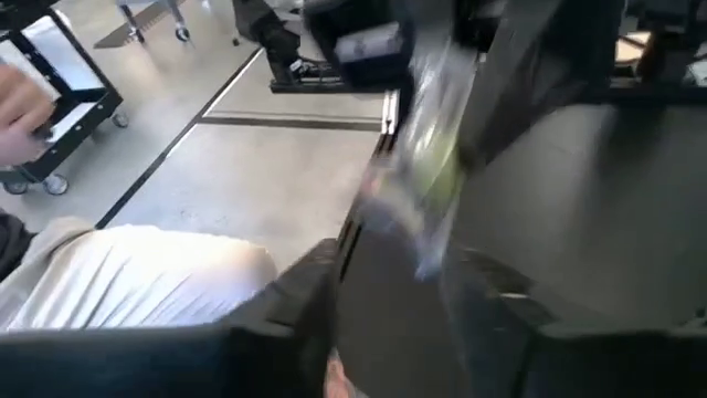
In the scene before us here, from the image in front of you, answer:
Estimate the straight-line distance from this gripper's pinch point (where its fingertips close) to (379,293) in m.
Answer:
0.299

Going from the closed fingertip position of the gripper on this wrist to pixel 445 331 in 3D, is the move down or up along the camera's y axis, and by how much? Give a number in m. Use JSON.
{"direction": "down", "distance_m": 0.114}

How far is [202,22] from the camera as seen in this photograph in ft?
11.945

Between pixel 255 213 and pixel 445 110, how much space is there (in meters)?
1.636

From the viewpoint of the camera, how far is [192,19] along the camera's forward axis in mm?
3771

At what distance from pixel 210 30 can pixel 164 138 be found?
5.650ft

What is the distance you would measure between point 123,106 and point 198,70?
63.2 centimetres

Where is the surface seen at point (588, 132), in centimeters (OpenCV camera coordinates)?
(32.6, -8.9, 48.9)

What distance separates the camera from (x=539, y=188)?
442mm

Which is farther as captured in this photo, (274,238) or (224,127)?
(224,127)

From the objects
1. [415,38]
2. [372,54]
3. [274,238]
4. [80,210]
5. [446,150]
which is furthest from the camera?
[80,210]

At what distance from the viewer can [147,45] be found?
352.1 cm

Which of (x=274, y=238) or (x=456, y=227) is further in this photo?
(x=274, y=238)

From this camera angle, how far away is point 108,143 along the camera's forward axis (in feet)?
7.838

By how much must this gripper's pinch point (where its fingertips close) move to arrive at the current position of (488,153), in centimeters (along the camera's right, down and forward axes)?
(3.2, -3.2, 0.3)

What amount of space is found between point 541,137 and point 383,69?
39.5 centimetres

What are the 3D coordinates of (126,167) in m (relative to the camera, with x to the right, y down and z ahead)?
(-1.364, -0.177, 2.157)

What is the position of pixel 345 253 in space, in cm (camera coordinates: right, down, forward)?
(-0.8, 6.9, 43.9)

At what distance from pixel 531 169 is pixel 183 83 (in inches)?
115.18

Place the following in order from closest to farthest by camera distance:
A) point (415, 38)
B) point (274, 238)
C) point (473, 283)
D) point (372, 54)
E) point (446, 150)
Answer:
point (473, 283) → point (446, 150) → point (415, 38) → point (372, 54) → point (274, 238)

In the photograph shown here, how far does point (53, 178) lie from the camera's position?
2114 millimetres

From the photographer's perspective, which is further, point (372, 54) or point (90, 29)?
point (90, 29)

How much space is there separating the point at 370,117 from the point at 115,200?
148.4cm

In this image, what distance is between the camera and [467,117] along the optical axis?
116 mm

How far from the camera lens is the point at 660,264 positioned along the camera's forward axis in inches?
13.84

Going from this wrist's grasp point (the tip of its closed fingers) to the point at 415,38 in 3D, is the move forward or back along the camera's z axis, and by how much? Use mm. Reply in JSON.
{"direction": "forward", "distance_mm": 42}

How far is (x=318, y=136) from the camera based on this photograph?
6.547 feet
